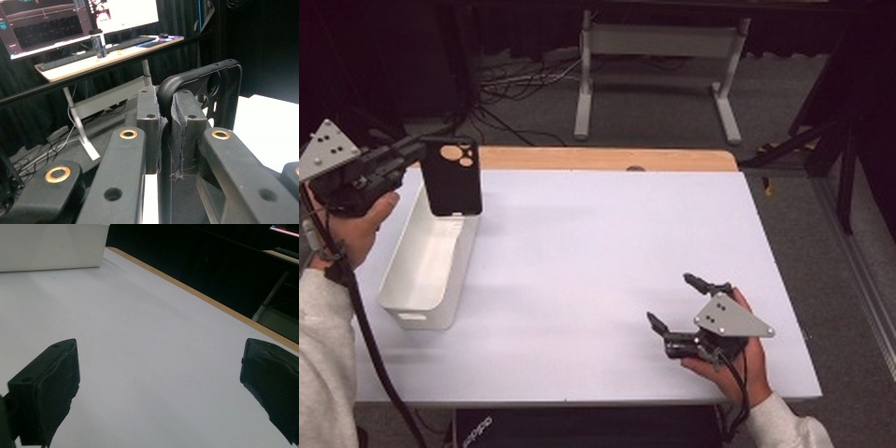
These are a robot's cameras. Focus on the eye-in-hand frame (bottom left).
Which is further into the scene, the white bin near (28,246) or the point at (275,323)?

the point at (275,323)

Give me the depth of the point at (232,295). Use cm. No need to be exact. Spell it out.

one hundred sixty-eight centimetres

Which has the larger distance to the camera, the point at (288,374) or the point at (240,282)?

the point at (240,282)

